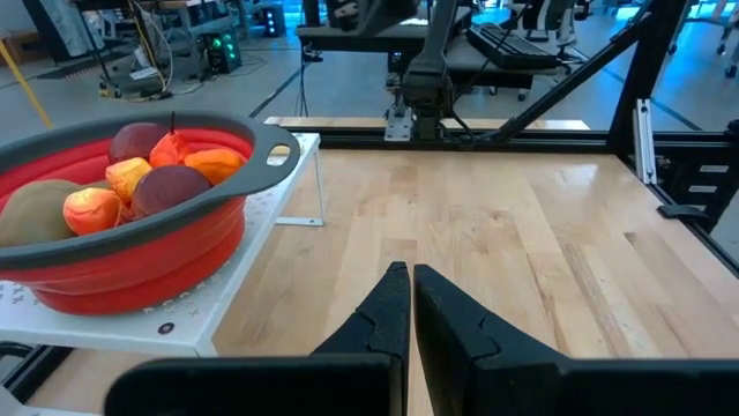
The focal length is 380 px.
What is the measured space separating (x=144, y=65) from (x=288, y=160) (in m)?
5.043

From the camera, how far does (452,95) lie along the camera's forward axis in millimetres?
704

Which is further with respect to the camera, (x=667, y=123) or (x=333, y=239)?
(x=667, y=123)

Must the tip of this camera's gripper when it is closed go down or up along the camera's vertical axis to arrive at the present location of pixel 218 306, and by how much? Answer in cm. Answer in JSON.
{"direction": "down", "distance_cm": 4.3}

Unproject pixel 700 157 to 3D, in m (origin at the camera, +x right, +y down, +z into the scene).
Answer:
(0.602, -0.099, 0.678)

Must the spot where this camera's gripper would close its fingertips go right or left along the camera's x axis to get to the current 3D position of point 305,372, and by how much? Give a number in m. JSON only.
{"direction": "left", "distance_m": 0.016}

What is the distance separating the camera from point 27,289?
25.3cm

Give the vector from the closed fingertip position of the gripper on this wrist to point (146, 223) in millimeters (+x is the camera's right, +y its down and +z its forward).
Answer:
(-121, -13, 73)

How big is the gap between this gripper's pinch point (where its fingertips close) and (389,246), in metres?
0.391

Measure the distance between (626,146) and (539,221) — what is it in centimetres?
30.5

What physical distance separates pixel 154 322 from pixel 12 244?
85 millimetres

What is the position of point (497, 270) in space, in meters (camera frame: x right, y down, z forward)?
(0.151, 0.072, 0.453)

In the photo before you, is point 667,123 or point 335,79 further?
point 335,79

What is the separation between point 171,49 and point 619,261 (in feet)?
16.945

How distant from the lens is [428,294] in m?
0.084

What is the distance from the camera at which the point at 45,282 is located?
189 mm

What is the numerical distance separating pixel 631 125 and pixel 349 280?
587mm

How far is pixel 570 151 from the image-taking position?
70.8cm

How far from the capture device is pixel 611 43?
60.4 centimetres

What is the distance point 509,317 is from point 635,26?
1.708ft

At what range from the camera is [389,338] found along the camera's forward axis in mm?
64

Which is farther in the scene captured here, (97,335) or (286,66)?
(286,66)

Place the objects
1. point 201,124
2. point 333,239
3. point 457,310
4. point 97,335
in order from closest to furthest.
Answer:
point 457,310 < point 97,335 < point 201,124 < point 333,239

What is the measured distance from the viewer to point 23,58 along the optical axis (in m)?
4.404

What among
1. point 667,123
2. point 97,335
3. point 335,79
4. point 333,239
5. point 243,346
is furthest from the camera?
point 335,79

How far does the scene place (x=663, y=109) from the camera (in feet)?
10.080

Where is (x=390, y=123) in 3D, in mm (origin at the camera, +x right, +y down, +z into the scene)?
(39, -189, 800)
